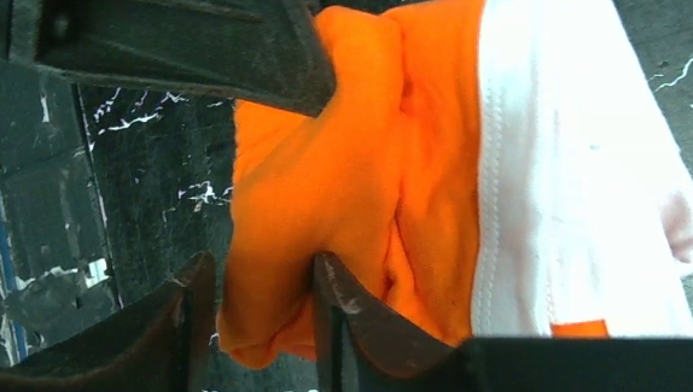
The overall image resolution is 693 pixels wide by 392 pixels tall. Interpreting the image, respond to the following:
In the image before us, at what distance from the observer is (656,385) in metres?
0.035

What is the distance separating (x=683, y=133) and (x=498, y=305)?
66mm

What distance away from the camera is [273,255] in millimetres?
131

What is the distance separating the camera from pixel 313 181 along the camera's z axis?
5.29 inches

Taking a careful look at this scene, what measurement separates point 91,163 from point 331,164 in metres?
0.133

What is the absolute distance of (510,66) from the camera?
12.9 centimetres

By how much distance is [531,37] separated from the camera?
12.9cm

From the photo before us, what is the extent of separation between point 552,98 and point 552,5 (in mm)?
24

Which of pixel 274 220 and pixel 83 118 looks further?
pixel 83 118

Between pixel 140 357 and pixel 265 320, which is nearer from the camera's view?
pixel 140 357

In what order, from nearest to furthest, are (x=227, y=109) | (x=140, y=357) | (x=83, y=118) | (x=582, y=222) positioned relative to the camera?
(x=140, y=357), (x=582, y=222), (x=227, y=109), (x=83, y=118)

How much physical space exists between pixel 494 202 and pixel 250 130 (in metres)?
0.070

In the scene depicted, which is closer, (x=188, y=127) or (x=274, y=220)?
(x=274, y=220)

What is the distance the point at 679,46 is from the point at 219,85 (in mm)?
118

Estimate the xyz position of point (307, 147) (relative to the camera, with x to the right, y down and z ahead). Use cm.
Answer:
(-1.1, -1.3, 13.7)

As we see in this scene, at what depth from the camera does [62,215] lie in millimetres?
223

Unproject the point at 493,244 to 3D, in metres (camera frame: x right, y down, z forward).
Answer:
(0.034, 0.011, 0.129)

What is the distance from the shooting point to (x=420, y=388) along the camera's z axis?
4.9 cm

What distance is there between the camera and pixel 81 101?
0.213 meters

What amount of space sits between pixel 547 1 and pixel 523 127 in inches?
1.25

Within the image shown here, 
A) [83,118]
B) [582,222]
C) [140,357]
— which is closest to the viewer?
[140,357]

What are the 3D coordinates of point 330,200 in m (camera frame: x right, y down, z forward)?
(-0.005, 0.001, 0.136)

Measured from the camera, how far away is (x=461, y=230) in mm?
137
